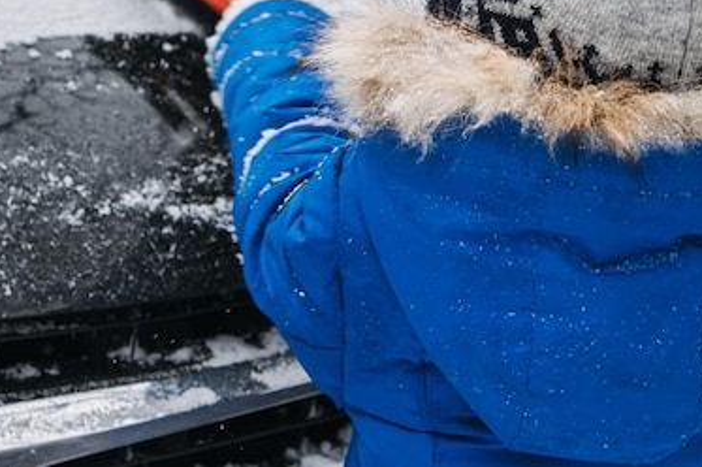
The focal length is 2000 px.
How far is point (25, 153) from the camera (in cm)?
141.3
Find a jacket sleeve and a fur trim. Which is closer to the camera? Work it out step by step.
Jacket sleeve: at (285, 176), depth ≈ 125.9 cm
Fur trim: at (623, 119), depth ≈ 107.2 cm
Depths: 107.2 < 125.9
Closer: fur trim
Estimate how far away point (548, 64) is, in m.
1.10
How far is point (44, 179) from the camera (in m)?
1.40
